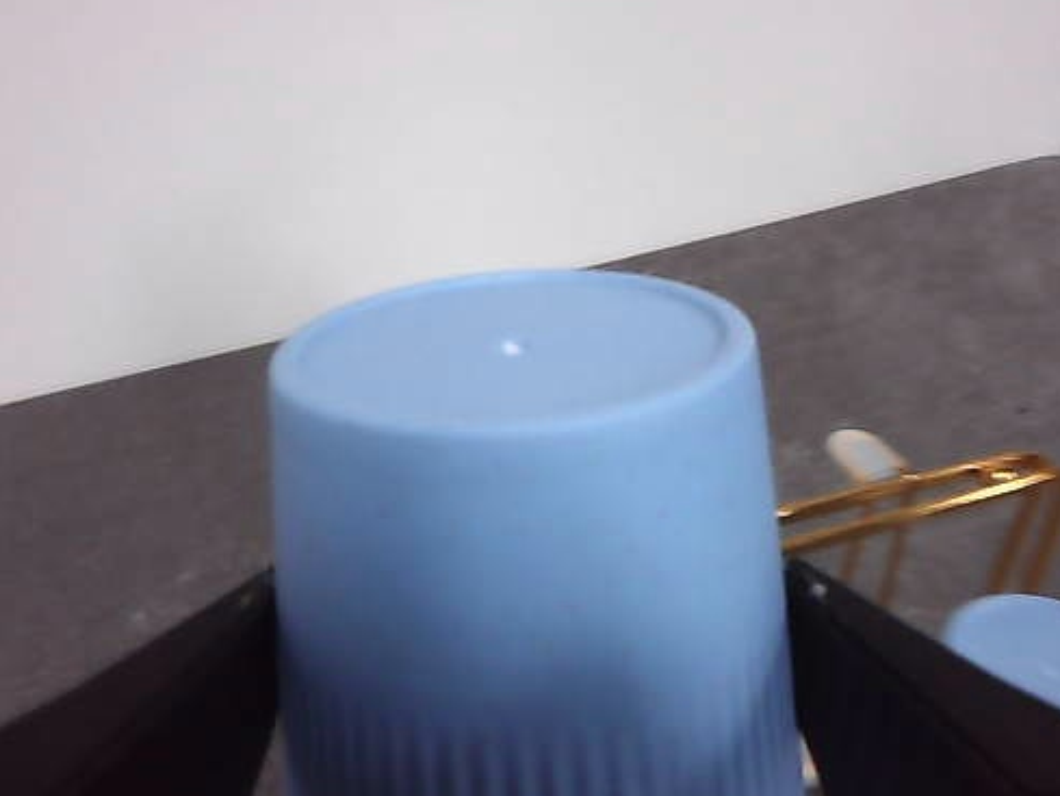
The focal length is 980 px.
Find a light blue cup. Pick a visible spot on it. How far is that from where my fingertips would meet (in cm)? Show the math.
Where the fingertips would meet: pixel (533, 597), depth ~ 13.3 cm
Light blue cup: pixel (540, 690), depth ~ 9.7 cm
Ahead = object depth - fingertip depth = 9.7 - 13.3 = -3.6 cm
Right of the fingertips ~ 0.1 cm
Down from the fingertips ~ 0.2 cm
Total distance = sqrt(ahead**2 + right**2 + down**2) = sqrt((-3.6)**2 + 0.1**2 + 0.2**2) = 3.6 cm
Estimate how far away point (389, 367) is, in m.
0.105
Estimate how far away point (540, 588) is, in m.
0.095
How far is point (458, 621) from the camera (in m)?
0.096
